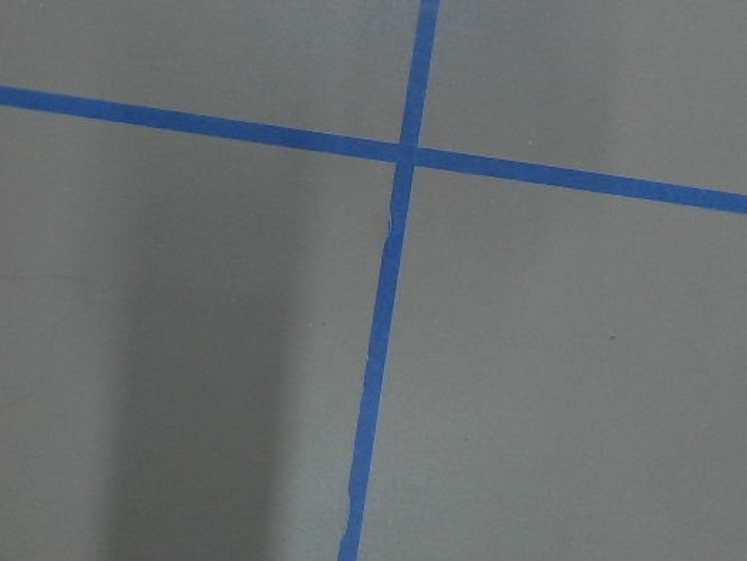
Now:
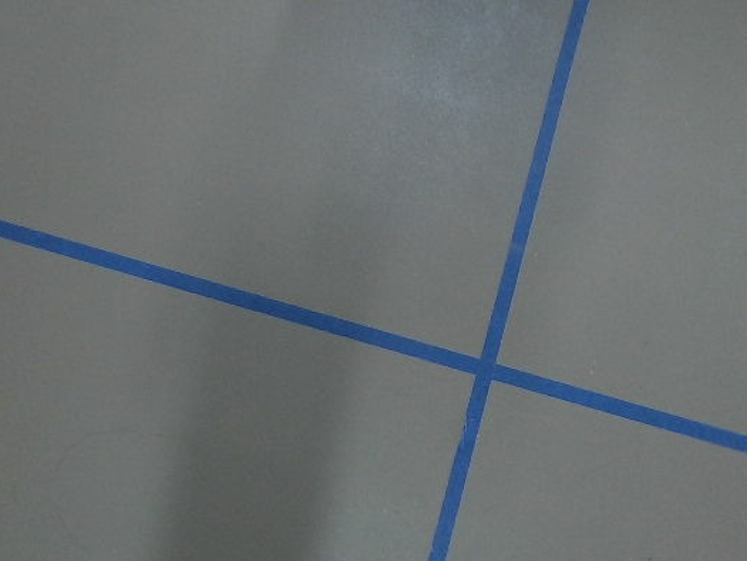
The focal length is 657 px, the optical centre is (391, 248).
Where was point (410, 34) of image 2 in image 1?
out of view
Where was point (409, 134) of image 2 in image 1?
out of view
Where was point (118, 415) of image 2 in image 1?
out of view
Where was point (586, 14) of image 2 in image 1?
out of view
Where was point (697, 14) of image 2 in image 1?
out of view
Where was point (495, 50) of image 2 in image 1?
out of view
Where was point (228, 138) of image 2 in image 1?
out of view
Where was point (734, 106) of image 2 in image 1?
out of view
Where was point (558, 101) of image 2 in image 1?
out of view
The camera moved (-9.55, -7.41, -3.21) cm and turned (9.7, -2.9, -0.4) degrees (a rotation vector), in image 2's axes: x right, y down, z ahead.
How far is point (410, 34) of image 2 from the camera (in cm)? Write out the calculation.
Same point in image 1: out of view, so can't triangulate
Depth ≈ 42.4 cm
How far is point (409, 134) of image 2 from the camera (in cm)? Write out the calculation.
Same point in image 1: out of view, so can't triangulate
Depth ≈ 41.4 cm
